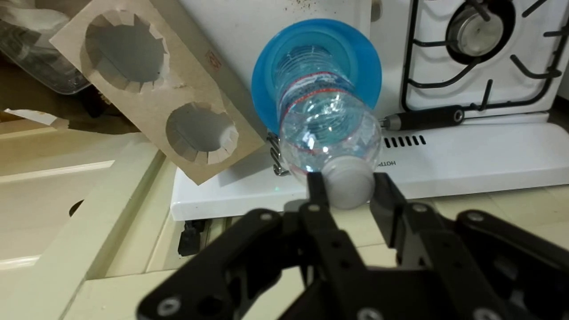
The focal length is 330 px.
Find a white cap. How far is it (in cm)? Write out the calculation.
Position in the image: (346, 172)
Endpoints: (343, 156), (356, 207)
Span in the image = sqrt((356 - 343)**2 + (207 - 156)**2) = 53 px
Actual span ~ 2.6 cm
Depth = focal length * actual span / span in the image = 330 * 2.6 / 53 = 16.2 cm
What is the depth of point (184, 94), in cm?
35.2
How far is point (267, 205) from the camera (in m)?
0.461
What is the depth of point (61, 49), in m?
0.325
